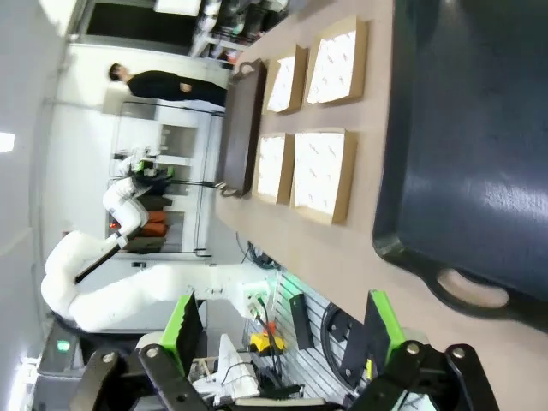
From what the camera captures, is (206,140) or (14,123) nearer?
(14,123)

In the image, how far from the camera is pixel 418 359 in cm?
9.1

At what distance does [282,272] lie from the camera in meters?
0.94

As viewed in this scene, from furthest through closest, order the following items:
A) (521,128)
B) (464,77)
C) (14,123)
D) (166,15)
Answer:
(166,15)
(14,123)
(464,77)
(521,128)

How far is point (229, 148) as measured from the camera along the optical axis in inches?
39.19

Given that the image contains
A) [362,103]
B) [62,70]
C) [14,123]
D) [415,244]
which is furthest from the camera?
[62,70]

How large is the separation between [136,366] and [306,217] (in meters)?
0.49

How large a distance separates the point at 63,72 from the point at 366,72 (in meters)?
4.50

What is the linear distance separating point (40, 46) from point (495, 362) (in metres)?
4.18

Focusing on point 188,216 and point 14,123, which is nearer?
point 14,123

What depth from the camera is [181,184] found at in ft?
13.71

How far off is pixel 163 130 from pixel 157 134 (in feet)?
0.31

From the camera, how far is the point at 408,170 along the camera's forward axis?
355 millimetres

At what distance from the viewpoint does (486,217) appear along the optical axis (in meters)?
0.26

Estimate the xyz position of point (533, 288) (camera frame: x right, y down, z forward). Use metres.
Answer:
(0.233, 0.069, 0.206)

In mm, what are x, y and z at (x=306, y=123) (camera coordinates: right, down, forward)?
(61, -172, 585)

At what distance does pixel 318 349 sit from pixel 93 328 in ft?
2.16

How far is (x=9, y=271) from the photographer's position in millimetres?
2331

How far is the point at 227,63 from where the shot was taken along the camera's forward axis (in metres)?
3.89

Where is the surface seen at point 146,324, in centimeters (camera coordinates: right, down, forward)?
(-184.5, 160.6, 402.0)

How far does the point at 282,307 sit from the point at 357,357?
0.35 metres

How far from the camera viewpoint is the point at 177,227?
4223mm

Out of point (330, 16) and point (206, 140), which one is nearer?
point (330, 16)
